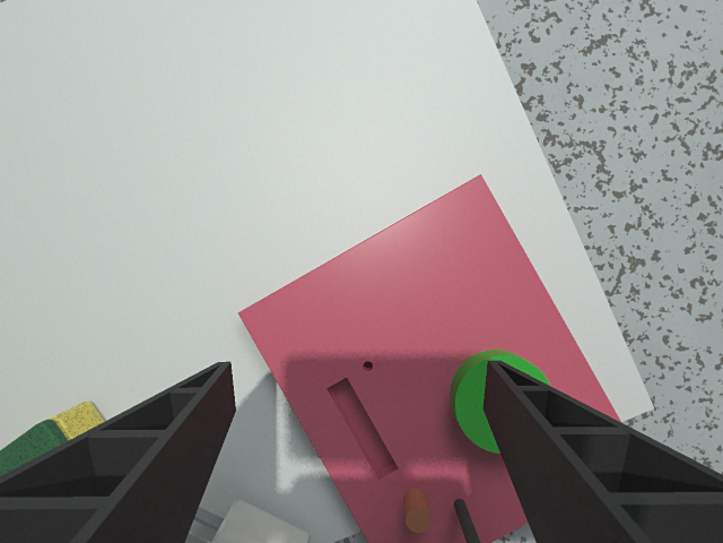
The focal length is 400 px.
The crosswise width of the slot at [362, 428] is 1.0 centimeters.
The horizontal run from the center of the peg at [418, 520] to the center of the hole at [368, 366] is 6.2 centimeters.
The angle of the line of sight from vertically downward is 2°.
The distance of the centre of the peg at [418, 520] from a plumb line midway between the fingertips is 7.0 centimeters.
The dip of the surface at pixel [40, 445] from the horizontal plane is 0°.
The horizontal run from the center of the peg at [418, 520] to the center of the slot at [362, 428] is 3.9 centimeters.
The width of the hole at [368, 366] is 0.4 centimeters.
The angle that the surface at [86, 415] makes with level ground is 90°.
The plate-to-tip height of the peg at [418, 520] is 1.4 centimeters.
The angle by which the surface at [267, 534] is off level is 90°.
